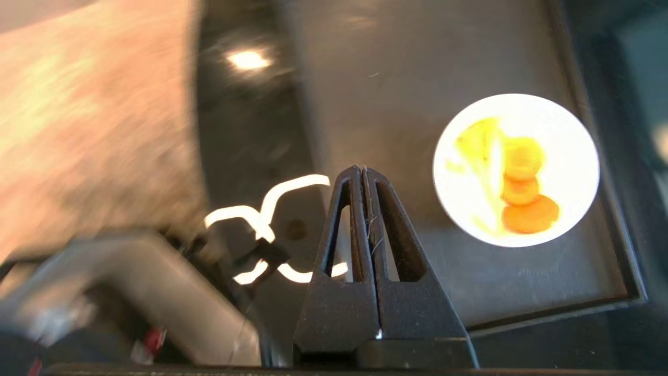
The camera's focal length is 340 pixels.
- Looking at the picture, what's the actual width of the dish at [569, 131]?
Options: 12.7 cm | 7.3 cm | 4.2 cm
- 12.7 cm
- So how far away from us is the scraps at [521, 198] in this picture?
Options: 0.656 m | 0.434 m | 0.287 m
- 0.287 m
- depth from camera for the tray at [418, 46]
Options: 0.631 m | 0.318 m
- 0.318 m
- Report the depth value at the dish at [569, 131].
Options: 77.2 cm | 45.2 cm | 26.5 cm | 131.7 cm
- 26.5 cm
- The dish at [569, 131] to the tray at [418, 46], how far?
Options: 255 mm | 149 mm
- 149 mm
